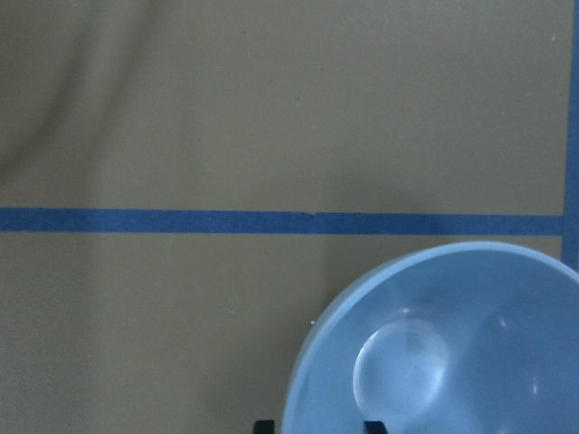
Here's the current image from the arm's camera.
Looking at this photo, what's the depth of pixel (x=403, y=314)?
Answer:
approx. 19.5 cm
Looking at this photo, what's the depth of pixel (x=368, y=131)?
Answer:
approx. 19.9 cm
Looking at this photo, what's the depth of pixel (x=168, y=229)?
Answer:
approx. 18.9 cm
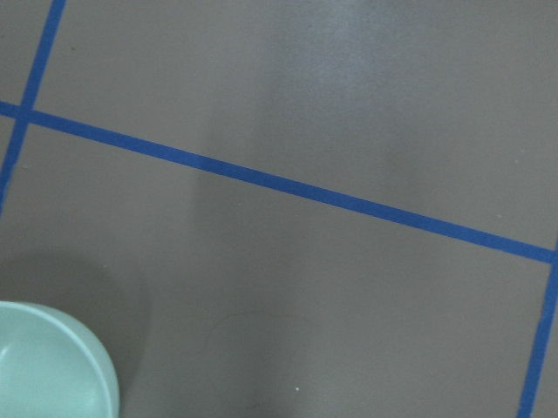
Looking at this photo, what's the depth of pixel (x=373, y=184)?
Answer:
approx. 29.1 cm
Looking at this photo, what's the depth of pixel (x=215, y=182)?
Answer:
approx. 29.2 cm
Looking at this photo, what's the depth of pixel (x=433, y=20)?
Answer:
approx. 29.6 cm
